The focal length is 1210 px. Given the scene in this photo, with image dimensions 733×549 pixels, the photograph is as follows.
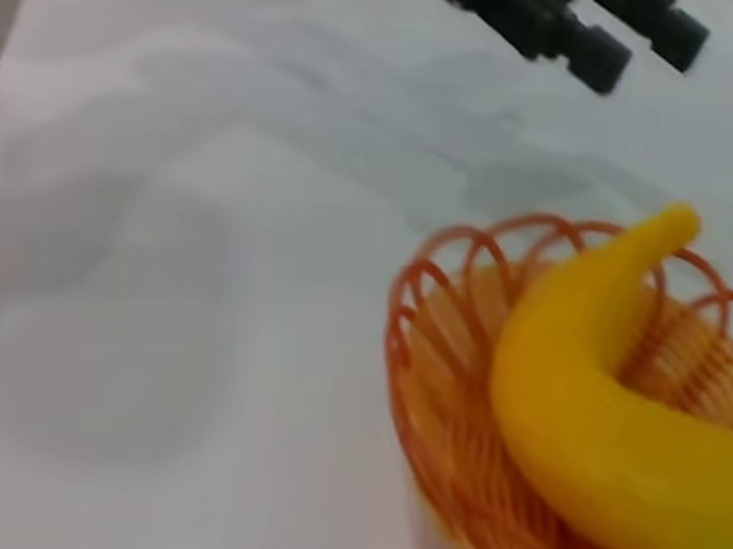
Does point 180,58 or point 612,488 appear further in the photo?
point 180,58

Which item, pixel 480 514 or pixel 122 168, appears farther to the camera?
pixel 122 168

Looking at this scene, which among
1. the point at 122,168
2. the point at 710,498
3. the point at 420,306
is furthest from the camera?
the point at 122,168

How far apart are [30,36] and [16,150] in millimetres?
145

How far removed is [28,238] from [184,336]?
0.09 m

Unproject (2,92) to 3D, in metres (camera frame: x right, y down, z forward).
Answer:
(-0.173, -0.087, 0.598)

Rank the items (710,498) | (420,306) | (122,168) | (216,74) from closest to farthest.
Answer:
(710,498)
(420,306)
(122,168)
(216,74)

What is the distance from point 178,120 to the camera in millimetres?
591

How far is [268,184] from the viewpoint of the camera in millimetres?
540

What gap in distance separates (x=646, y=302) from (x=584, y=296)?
50mm

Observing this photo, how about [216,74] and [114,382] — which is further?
[216,74]

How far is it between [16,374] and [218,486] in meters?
0.08

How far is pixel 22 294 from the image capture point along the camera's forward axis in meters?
0.45

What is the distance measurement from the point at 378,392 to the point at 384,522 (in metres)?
0.06

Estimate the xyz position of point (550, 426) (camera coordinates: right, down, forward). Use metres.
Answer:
(0.048, 0.040, 0.316)

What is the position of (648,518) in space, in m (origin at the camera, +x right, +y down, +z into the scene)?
(0.066, 0.057, 0.281)

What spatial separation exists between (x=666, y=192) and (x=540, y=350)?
0.26 m

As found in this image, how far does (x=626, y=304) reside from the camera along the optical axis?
386 millimetres

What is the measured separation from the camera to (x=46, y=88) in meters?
0.61

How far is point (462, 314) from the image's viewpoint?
410mm

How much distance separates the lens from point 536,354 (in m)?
0.34

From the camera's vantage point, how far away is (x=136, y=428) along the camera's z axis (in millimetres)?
384

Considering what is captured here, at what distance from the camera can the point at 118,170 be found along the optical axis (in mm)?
537
